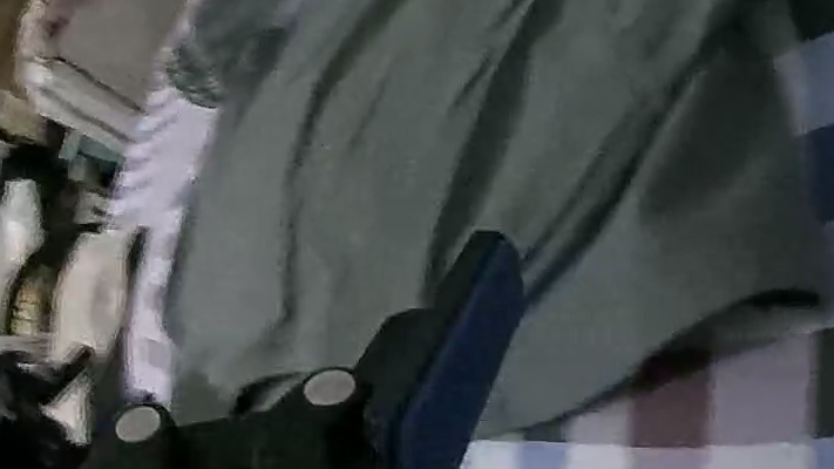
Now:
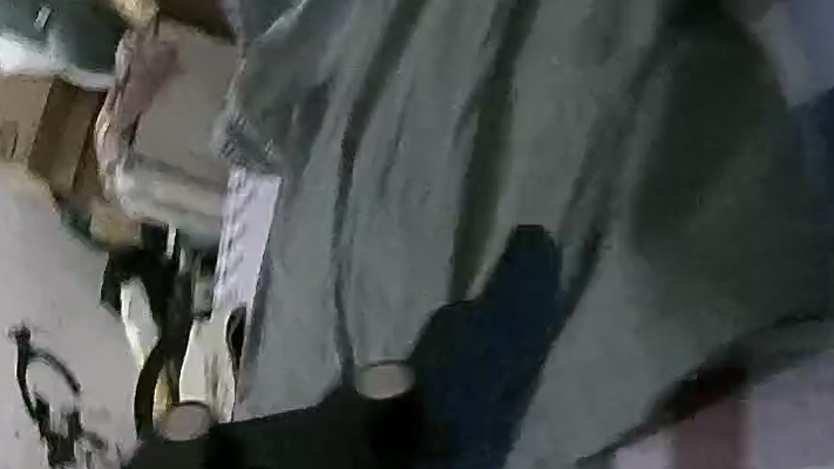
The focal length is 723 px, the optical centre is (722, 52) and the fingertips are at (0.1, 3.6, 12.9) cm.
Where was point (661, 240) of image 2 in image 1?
[671, 220]
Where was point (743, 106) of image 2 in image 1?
[760, 119]
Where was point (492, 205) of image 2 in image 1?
[483, 175]
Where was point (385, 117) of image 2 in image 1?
[367, 72]
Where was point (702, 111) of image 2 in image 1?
[723, 118]
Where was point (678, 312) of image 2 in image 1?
[682, 282]
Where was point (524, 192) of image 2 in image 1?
[526, 168]
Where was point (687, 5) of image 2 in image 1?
[725, 31]
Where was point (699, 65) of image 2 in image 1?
[726, 82]
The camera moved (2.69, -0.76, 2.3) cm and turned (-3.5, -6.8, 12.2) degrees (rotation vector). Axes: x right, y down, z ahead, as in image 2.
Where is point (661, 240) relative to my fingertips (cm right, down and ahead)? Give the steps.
Same point in image 1: (671, 220)
Lens distortion: small
Without the rotation = (671, 220) rotated by (3.5, 6.8, -12.2) degrees = (788, 172)
Disparity in x = 788 - 661 = 127 px
Pixels from centre = 788 - 722 = 66 px
Depth = (focal length * move right - pixels from centre * move ahead) / disparity = (723 * 2.69 - 66 * 2.3) / 127 = (1944.87 - 151.8) / 127 = 1793.07 / 127 = 14.1 cm
Right of the camera = (x - centre x) * depth / focal length = (661 - 722) * 14.1 / 723 = -1.2 cm
Down from the camera = (y - centre y) * depth / focal length = (240 - 52) * 14.1 / 723 = 3.7 cm
From the fingertips = (right, down, depth) - fingertips = (-1.2, 3.7, 14.1) - (0.1, 3.6, 12.9) = (-1.3, 0.1, 1.2) cm
If I closed now, would that point be between the fingertips? maybe
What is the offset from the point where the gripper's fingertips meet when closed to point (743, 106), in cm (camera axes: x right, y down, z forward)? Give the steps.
Same point in image 1: (760, 119)
Lens distortion: small
Without the rotation = (760, 119) rotated by (3.5, 6.8, -12.2) degrees = (855, 57)
Disparity in x = 855 - 743 = 112 px
Pixels from centre = 855 - 722 = 133 px
Depth = (focal length * move right - pixels from centre * move ahead) / disparity = (723 * 2.69 - 133 * 2.3) / 112 = (1944.87 - 305.9) / 112 = 1638.97 / 112 = 14.6 cm
Right of the camera = (x - centre x) * depth / focal length = (743 - 722) * 14.6 / 723 = 0.4 cm
Down from the camera = (y - centre y) * depth / focal length = (106 - 52) * 14.6 / 723 = 1.1 cm
From the fingertips = (right, down, depth) - fingertips = (0.4, 1.1, 14.6) - (0.1, 3.6, 12.9) = (0.3, -2.5, 1.7) cm
If I closed now, would that point be between the fingertips? no
